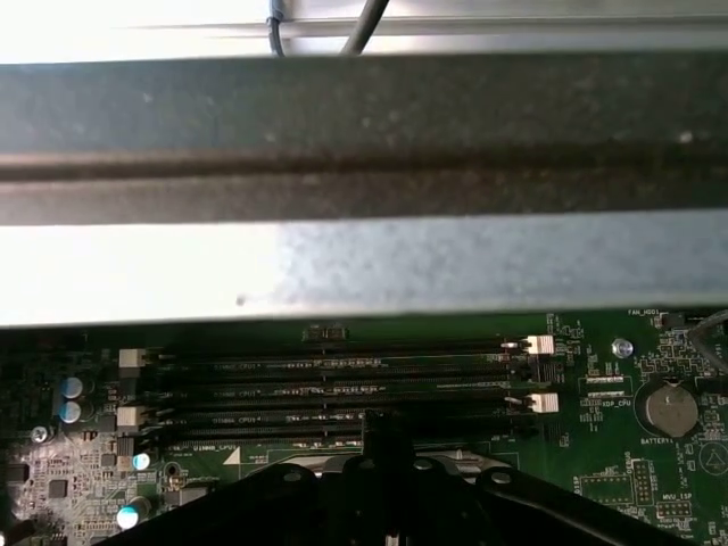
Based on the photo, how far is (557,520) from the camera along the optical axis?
0.083m

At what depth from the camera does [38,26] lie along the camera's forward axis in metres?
0.221

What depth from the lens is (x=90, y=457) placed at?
174mm

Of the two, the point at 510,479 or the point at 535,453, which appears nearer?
the point at 510,479

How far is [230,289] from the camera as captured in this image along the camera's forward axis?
3.1 centimetres

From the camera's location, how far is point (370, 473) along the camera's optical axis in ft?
0.356

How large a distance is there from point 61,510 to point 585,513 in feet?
0.607

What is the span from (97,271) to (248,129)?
0.57 inches

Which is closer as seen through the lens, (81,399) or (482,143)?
(482,143)

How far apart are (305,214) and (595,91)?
2.2 centimetres

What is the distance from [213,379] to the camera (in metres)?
0.178

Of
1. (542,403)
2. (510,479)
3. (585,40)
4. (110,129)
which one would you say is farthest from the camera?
(585,40)

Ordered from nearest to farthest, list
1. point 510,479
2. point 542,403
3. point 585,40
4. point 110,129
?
point 110,129
point 510,479
point 542,403
point 585,40

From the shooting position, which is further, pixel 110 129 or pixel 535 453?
pixel 535 453

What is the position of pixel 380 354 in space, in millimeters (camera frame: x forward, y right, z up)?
(179, 7, -29)

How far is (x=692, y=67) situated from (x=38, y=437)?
0.219 meters

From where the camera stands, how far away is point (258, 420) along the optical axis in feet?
0.577

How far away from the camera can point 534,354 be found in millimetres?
168

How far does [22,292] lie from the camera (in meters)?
0.031

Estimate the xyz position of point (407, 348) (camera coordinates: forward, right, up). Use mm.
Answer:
(180, 18, -27)

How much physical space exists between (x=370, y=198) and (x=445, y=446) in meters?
0.162

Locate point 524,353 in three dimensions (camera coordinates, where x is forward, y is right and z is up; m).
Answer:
(0.172, 0.062, -0.027)
